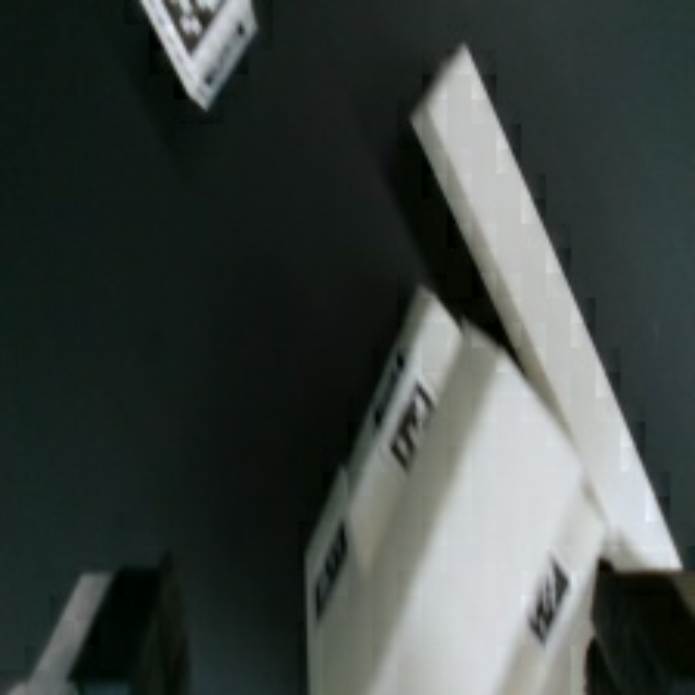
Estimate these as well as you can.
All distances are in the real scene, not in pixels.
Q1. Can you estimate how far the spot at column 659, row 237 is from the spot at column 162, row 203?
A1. approximately 0.235 m

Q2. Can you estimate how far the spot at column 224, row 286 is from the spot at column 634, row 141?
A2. approximately 0.198 m

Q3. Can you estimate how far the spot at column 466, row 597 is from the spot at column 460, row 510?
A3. approximately 0.015 m

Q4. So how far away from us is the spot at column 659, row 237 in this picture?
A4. approximately 0.242 m

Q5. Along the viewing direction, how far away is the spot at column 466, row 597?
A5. approximately 0.140 m

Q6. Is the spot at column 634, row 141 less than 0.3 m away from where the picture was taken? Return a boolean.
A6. true

